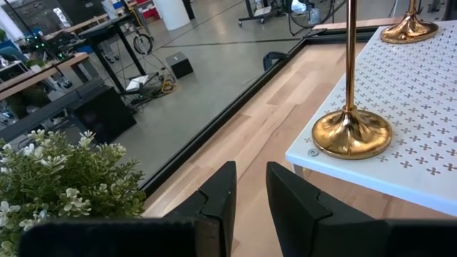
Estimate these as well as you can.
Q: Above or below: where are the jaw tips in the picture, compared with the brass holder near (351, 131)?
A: In the picture, the jaw tips are below the brass holder near (351, 131).
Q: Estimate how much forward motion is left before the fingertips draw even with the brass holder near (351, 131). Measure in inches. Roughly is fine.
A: Approx. 4 in.
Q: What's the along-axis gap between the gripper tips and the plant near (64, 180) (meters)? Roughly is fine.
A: Approx. 0.12 m.
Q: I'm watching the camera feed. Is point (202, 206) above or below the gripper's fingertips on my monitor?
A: In the picture, point (202, 206) is below the gripper's fingertips.
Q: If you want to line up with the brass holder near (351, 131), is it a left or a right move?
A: Pretty sure it's right.
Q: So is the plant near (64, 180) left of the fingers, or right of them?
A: Should be left.
